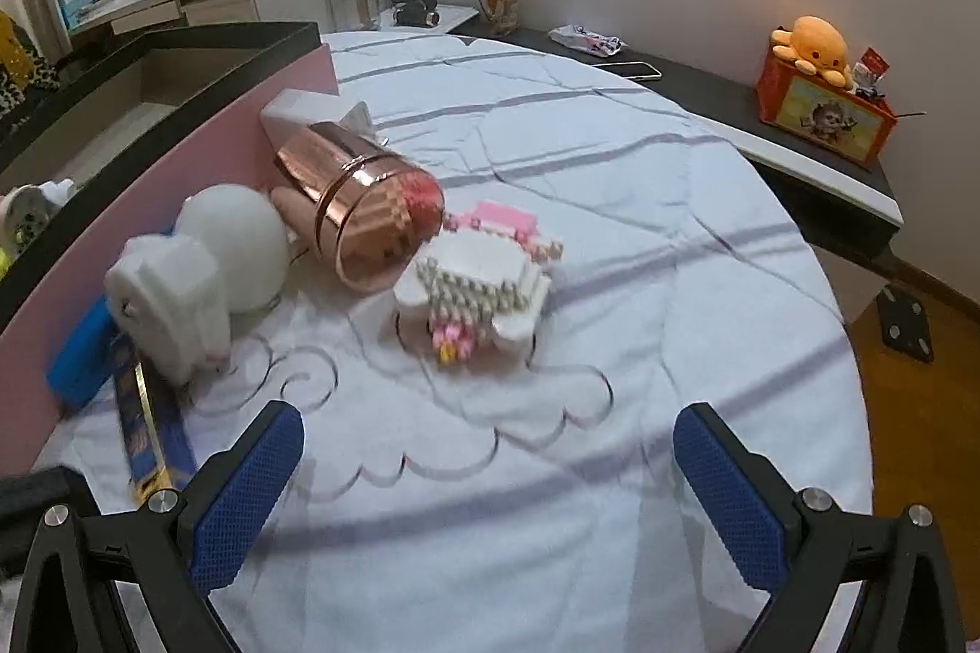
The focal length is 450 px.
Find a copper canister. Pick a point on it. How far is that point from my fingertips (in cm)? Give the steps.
Where the fingertips would meet: at (488, 403), depth: about 12.9 cm
Copper canister: at (359, 201), depth: about 12.5 cm
Ahead = object depth - fingertip depth = 12.5 - 12.9 = -0.4 cm
Right of the fingertips: about -3.8 cm
Down from the fingertips: about -6.0 cm
Straight-line distance = sqrt(ahead^2 + right^2 + down^2) = sqrt((-0.4)^2 + (-3.8)^2 + (-6.0)^2) = 7.1 cm
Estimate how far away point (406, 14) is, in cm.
100.4
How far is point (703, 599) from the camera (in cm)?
8.1
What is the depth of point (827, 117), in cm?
69.5
